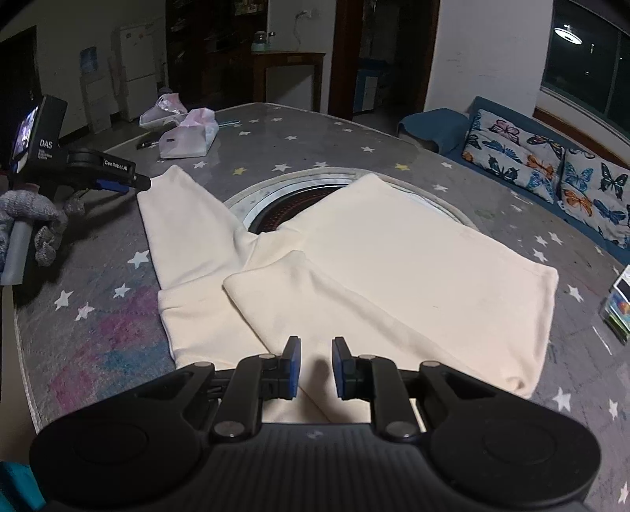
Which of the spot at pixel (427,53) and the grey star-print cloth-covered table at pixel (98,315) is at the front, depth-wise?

the grey star-print cloth-covered table at pixel (98,315)

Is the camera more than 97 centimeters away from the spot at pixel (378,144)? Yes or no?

no

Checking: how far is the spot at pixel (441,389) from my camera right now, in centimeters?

around 7 centimeters

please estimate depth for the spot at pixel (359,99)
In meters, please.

around 2.89 meters

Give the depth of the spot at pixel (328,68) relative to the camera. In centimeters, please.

around 210 centimeters

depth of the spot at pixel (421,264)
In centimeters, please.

around 27 centimeters

